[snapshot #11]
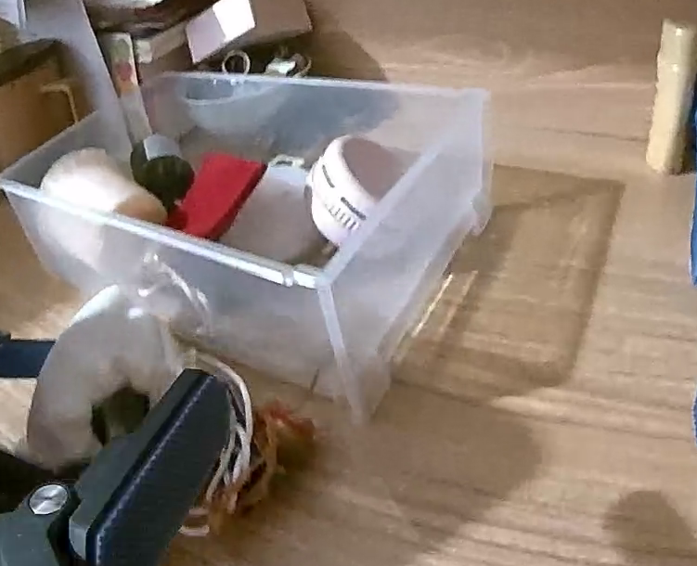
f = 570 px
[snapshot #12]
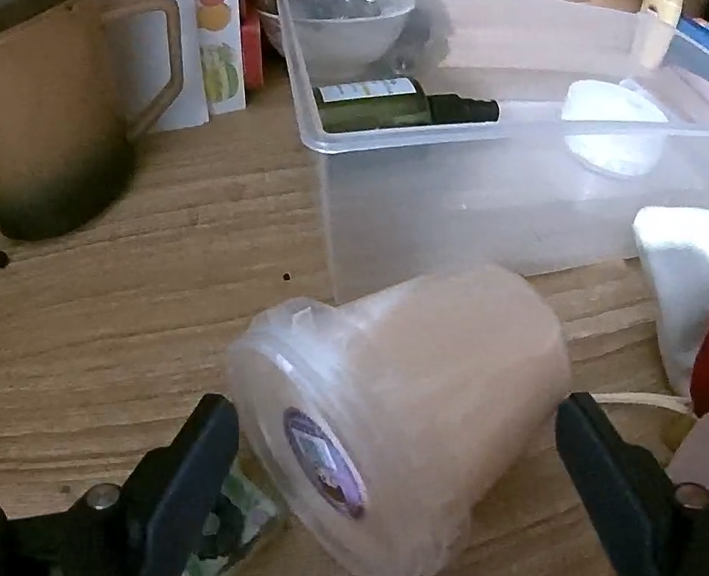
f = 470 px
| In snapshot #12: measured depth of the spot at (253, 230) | 7.4 inches |
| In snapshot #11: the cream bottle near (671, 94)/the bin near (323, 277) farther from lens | the cream bottle |
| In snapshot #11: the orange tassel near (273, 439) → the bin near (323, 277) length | 2.5 inches |
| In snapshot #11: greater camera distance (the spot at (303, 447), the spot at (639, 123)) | the spot at (639, 123) |
